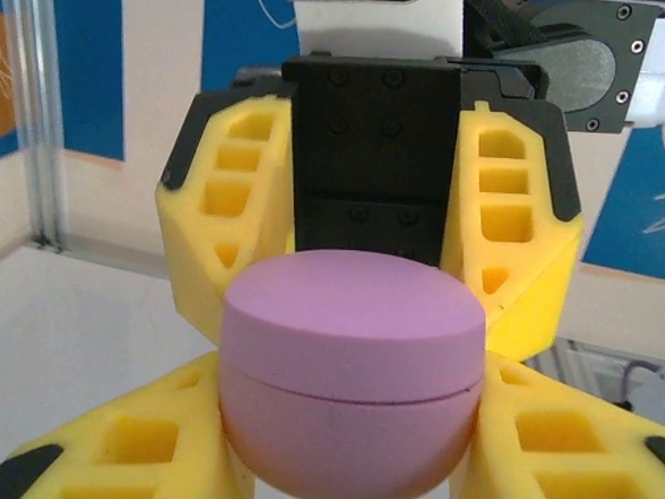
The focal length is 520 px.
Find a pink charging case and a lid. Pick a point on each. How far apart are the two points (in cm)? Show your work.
Pink charging case: at (350, 353), depth: about 6.2 cm
Lid: at (341, 325), depth: about 6.5 cm
Gap across the image: about 0.3 cm
Depth gap = 6.5 - 6.2 = 0.3 cm
Distance = sqrt(gap across the image^2 + depth gap^2) = sqrt(0.3^2 + 0.3^2) = 0.4 cm
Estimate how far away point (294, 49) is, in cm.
65.0
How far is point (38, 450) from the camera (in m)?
0.061
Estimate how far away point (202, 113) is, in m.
0.134
